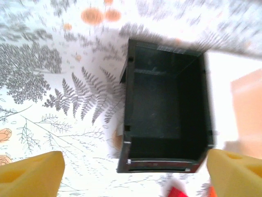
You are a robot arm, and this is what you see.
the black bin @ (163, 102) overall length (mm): 181
